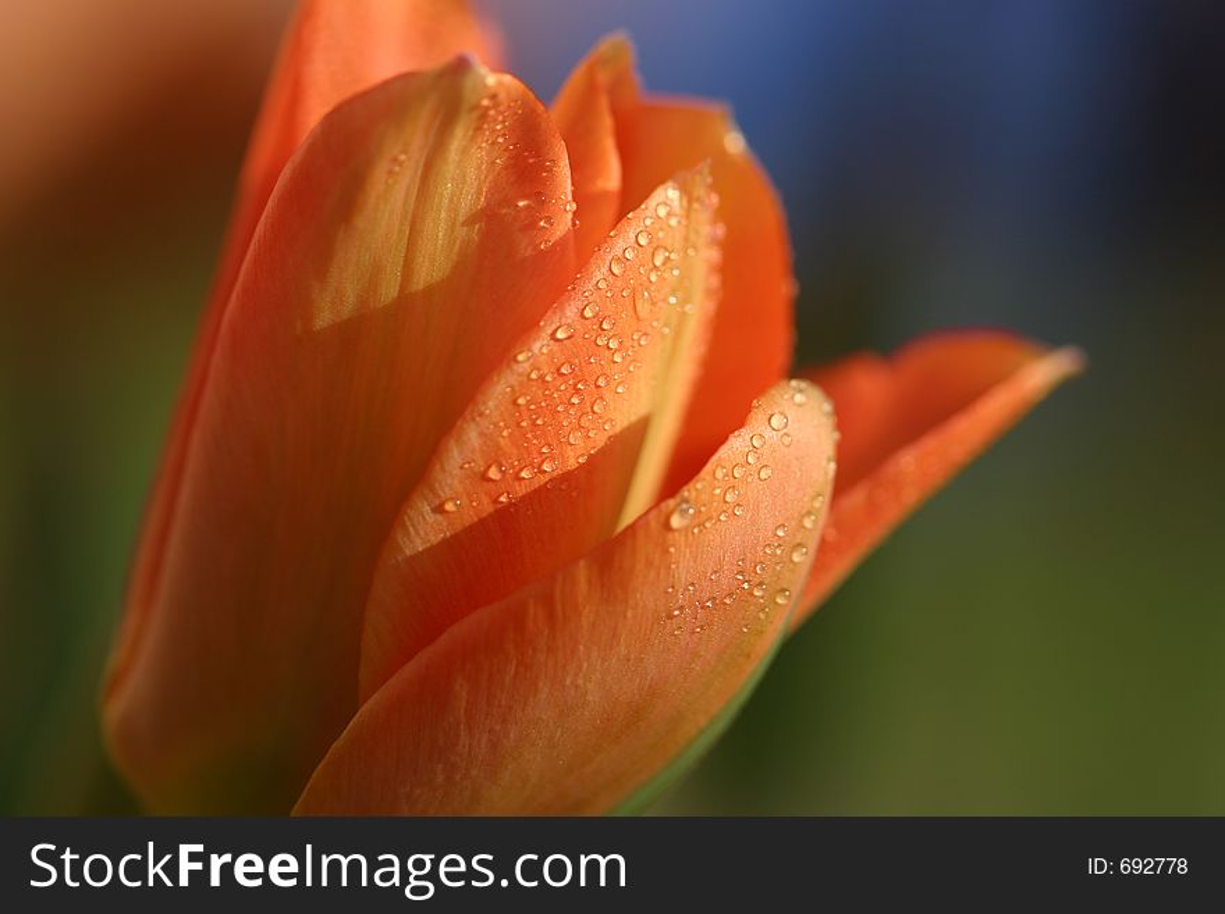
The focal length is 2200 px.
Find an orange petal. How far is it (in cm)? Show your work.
Location: (334, 420)
Edge pixels: (167, 804), (479, 70)
Span in pixels = sqrt((479 - 167)^2 + (804 - 70)^2) = 798 px
Physical span: about 5.0 cm
Distance = focal length * physical span / span in pixels = 2200 * 5.0 / 798 = 13.8 cm
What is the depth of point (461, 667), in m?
0.133
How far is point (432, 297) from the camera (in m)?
0.134
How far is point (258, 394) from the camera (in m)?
0.137
